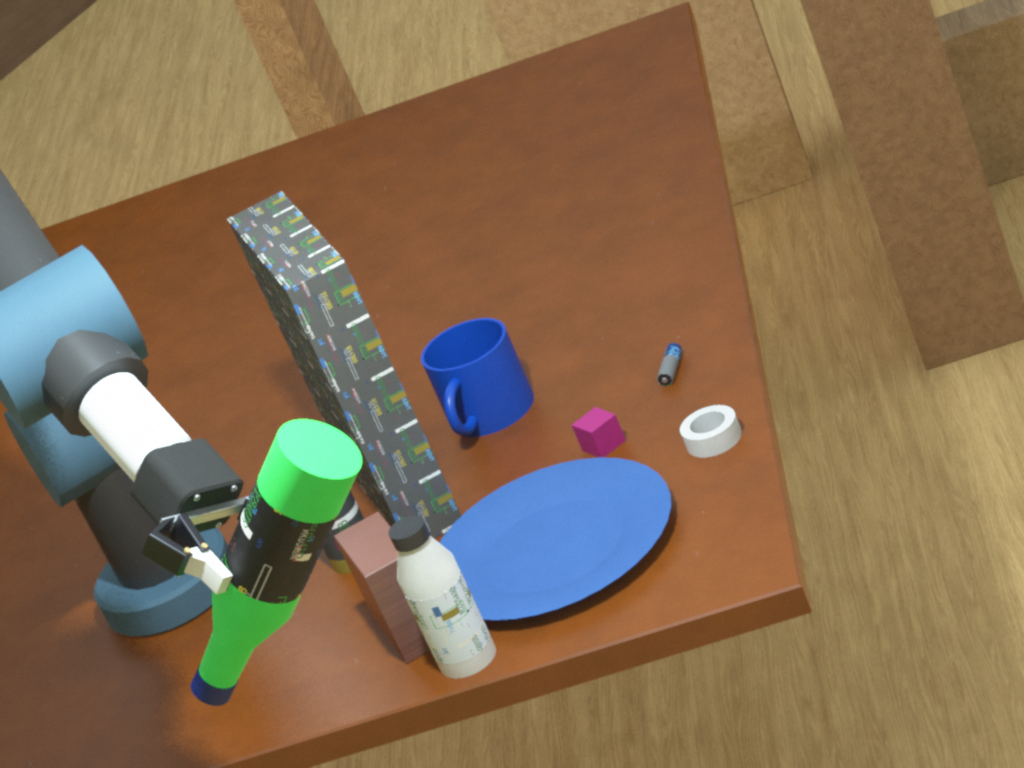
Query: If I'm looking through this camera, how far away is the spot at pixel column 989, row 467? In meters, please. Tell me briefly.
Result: It's about 3.35 m away.
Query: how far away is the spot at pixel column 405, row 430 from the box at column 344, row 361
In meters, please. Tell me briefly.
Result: About 0.09 m, straight-line.
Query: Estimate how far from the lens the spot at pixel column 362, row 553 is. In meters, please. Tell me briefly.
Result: 2.13 m from the camera.
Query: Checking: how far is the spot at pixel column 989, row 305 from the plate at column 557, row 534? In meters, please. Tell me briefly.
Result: 1.47 m
